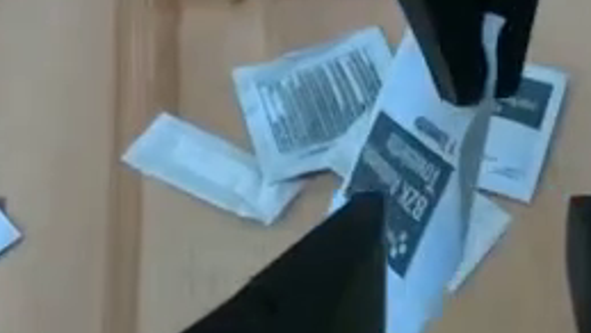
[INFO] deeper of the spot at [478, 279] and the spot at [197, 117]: the spot at [197, 117]
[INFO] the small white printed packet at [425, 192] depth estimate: 0.116 meters
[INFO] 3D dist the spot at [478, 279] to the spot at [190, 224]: 0.090 meters
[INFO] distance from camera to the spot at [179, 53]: 0.280 meters
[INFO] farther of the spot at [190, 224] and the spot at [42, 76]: the spot at [42, 76]
